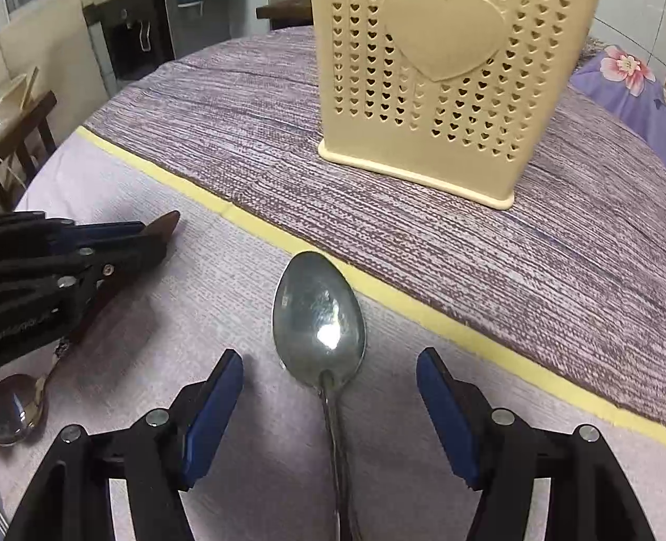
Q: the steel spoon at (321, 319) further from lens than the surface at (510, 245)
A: Nope.
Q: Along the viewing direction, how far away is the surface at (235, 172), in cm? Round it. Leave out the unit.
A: 20
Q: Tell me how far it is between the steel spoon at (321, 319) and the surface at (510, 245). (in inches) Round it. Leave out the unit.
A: 5
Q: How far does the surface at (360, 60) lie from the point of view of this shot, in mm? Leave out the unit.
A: 140
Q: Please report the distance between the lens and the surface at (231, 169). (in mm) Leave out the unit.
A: 198
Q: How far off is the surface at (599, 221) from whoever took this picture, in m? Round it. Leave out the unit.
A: 0.18
